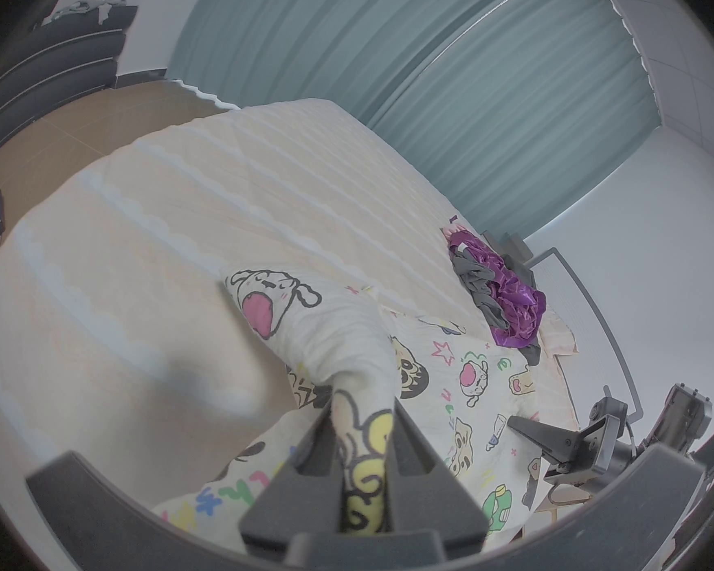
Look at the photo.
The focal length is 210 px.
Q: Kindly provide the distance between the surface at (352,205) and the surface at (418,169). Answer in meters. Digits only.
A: 1.367
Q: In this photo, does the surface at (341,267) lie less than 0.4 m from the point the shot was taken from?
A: yes
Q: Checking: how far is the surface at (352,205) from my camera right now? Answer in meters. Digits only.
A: 0.315
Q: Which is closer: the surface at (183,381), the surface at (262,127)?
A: surface at (183,381)
